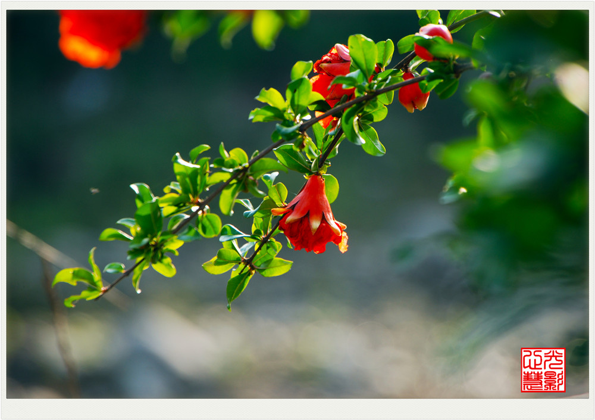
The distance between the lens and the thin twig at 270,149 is 34.6 cm.
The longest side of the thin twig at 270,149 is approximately 26.0 cm.
